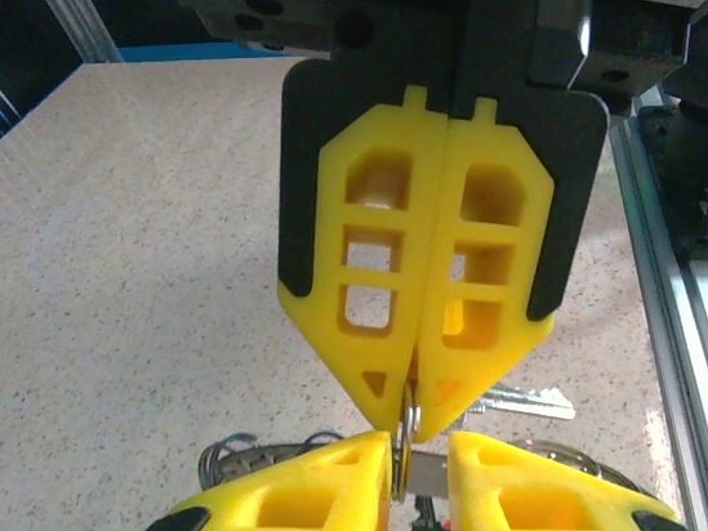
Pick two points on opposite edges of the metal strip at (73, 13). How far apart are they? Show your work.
Real size ≈ 5.0 cm
Edges: (60, 21), (91, 3)
Size in pixels = √((91 − 60)² + (21 − 3)²) = 36 px
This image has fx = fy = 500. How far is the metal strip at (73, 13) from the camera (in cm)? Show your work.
Depth = focal length × real size ÷ size in pixels = 500 × 5.0 ÷ 36 = 69.4 cm
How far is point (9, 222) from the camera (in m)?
0.493
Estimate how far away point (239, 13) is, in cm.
9.4
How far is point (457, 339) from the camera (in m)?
0.097
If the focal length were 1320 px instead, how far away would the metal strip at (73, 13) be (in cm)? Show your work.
Depth = focal length × real size ÷ size in pixels = 1320 × 5.0 ÷ 36 = 183.3 cm
